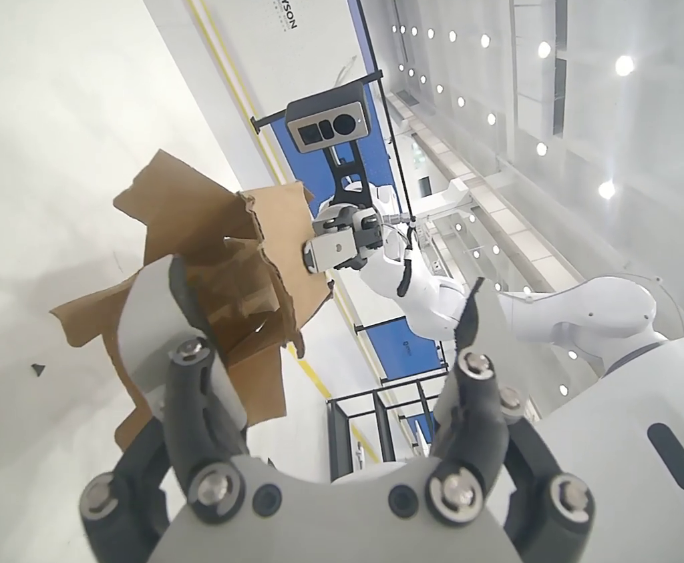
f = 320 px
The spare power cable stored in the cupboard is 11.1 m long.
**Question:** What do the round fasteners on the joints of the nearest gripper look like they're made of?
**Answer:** Shiny metal

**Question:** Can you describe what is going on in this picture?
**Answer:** A two-fingered gripper is in the foreground, with an open, rather battered cardboard box beyond it. A white robot arm with a camera mounted on it has its own gripper at the edge of the box. Behind them are blue panels, black framing and a bright ceiling dotted with round lights.

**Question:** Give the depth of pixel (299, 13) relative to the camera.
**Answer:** around 2281 mm

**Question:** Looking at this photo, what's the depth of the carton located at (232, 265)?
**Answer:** around 161 mm

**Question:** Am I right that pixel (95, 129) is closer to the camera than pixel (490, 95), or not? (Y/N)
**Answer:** Y

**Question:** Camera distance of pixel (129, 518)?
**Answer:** around 64 mm

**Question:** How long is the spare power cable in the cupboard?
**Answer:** 11.1 m

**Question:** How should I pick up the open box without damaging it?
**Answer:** Hold it gently by its sturdier side walls and support it from below, since the flaps look torn and bent.

